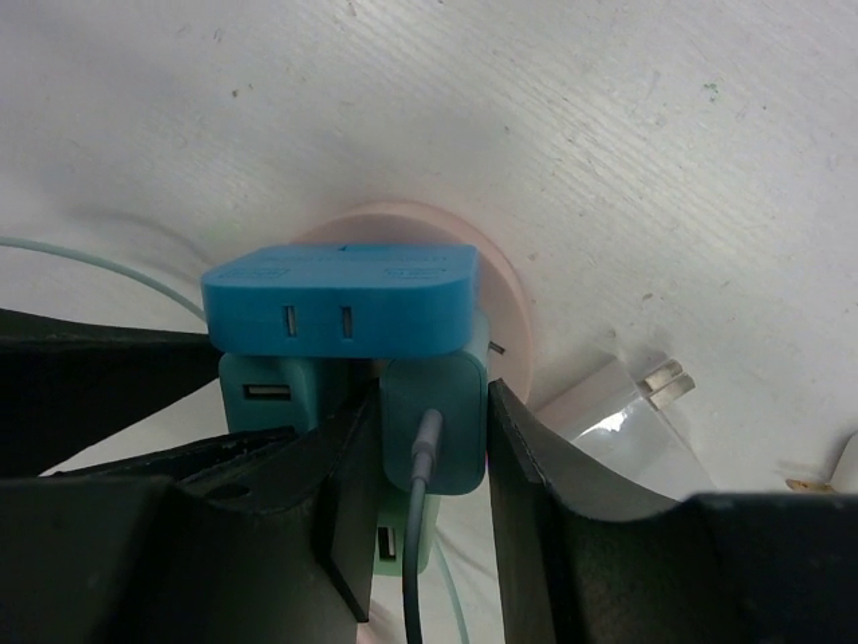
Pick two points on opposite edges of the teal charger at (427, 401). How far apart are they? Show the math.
True span ≈ 2.6 cm
Edges: (382, 401), (486, 403)
Span in pixels = sqrt((486 - 382)^2 + (403 - 401)^2) = 104 px
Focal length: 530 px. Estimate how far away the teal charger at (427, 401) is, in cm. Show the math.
Depth = focal length * true span / span in pixels = 530 * 2.6 / 104 = 13.2 cm
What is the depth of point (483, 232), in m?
0.186
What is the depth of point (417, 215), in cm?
17.6
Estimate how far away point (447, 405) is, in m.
0.131
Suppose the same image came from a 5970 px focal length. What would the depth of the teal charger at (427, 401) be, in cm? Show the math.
Depth = focal length * true span / span in pixels = 5970 * 2.6 / 104 = 149.2 cm
